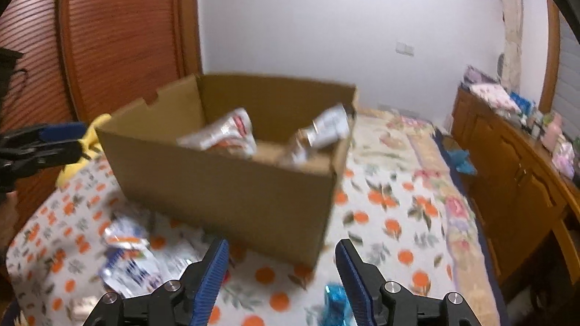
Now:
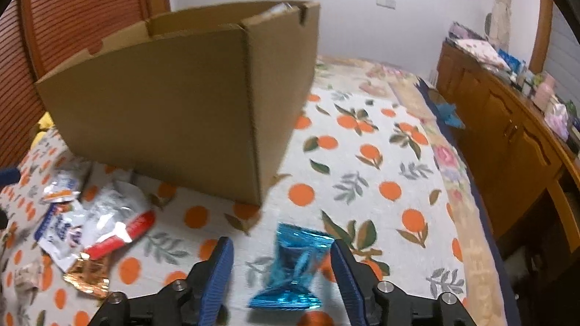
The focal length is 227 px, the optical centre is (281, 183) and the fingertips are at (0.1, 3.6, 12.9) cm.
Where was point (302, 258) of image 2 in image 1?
[346, 307]
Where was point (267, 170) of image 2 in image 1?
[320, 242]
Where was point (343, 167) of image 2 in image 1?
[372, 238]
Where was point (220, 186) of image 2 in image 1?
[286, 255]
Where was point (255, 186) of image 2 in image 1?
[315, 257]
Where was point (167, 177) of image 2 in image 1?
[236, 241]
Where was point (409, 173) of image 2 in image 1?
[420, 242]
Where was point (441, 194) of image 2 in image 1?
[443, 258]
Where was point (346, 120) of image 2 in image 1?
[375, 196]
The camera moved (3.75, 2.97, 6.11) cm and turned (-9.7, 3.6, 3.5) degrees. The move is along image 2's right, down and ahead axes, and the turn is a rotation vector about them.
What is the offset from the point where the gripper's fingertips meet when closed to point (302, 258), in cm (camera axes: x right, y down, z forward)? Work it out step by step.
Same point in image 1: (346, 307)
Lens distortion: too large to triangulate
Estimated depth ≈ 12.1 cm
Right of the camera ≈ 1.2 cm
Down from the camera ≈ 4.2 cm
From the fingertips = (right, down, depth) - fingertips = (1.2, 4.2, 12.1) - (0.1, 3.6, 12.9) = (1.1, 0.6, -0.8) cm
Is that point where the fingertips would close? yes
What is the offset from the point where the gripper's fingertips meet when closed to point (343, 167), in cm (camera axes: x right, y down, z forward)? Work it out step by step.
Same point in image 1: (372, 238)
Lens distortion: too large to triangulate
Estimated depth ≈ 18.9 cm
Right of the camera ≈ 5.3 cm
Down from the camera ≈ -1.4 cm
From the fingertips = (right, down, depth) - fingertips = (5.3, -1.4, 18.9) - (0.1, 3.6, 12.9) = (5.2, -5.0, 6.0) cm
Is that point where the fingertips would close? no
